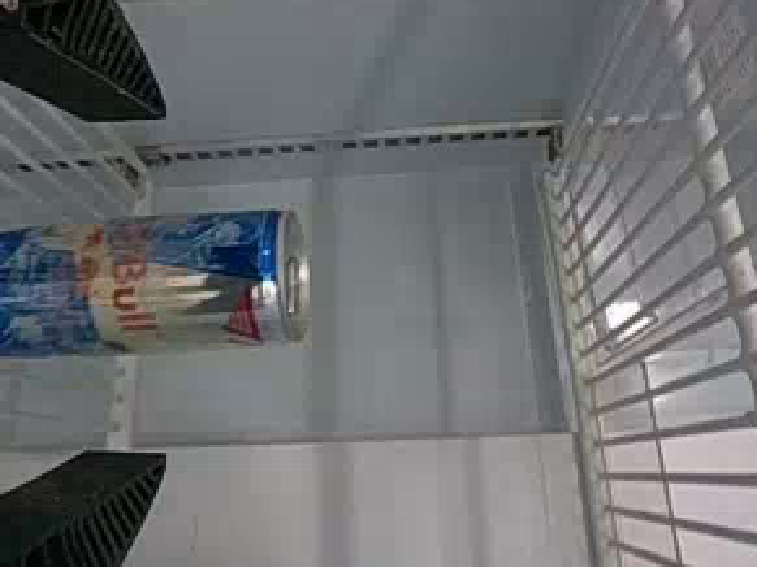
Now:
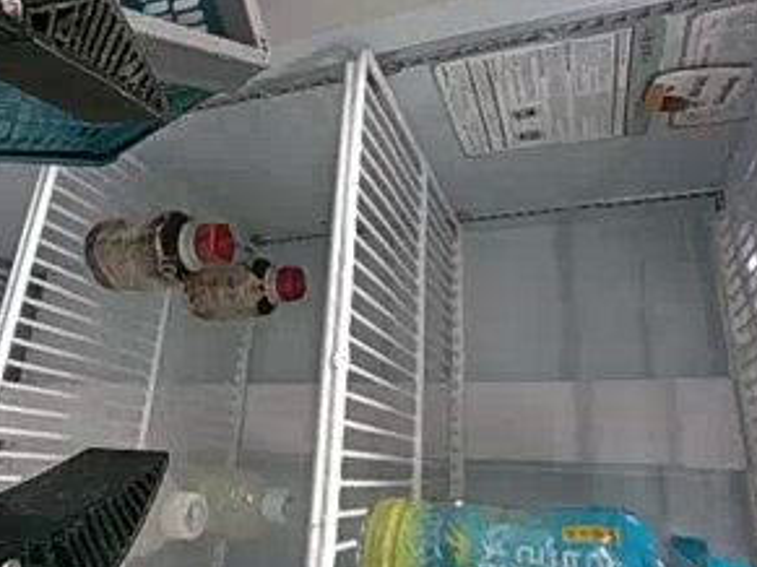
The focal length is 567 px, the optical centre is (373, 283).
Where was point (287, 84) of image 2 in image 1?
out of view
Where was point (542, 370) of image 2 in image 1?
[275, 424]
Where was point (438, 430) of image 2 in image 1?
hidden
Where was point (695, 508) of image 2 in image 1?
out of view
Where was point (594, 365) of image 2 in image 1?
[360, 413]
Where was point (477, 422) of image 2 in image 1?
[149, 528]
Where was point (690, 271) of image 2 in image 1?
[511, 258]
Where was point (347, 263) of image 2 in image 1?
out of view
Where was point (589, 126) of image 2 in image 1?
out of view
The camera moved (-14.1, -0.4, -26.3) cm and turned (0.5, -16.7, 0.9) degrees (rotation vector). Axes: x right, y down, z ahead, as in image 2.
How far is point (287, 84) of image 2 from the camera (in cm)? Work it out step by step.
Same point in image 1: out of view, so can't triangulate
Depth by eye: about 46.0 cm
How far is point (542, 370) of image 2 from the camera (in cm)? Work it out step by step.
Same point in image 1: (275, 424)
Lens distortion: small
With the camera's turn undone = (275, 424) rotated by (-0.5, 16.7, -0.9) degrees = (444, 429)
Shift in x = 444 - 542 = -98 px
Pixels from centre = 444 - 373 = 71 px
Depth = (focal length * move right - pixels from centre * move ahead) / shift = (567 * (-14.1) - 71 * (-26.3)) / (-98) = (-7994.7 - (-1867.3)) / (-98) = -6127.4 / (-98) = 62.5 cm
